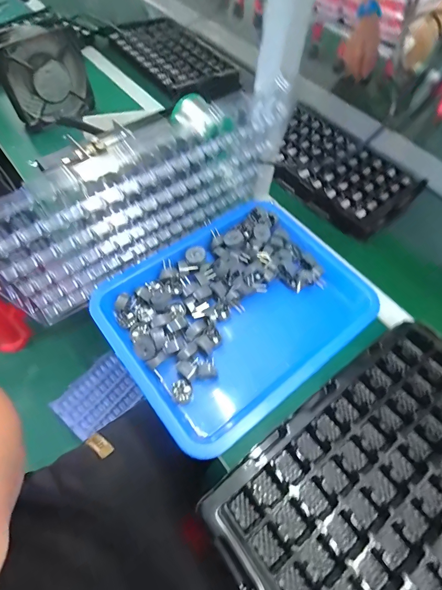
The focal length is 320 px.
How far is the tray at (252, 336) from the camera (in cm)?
46.5
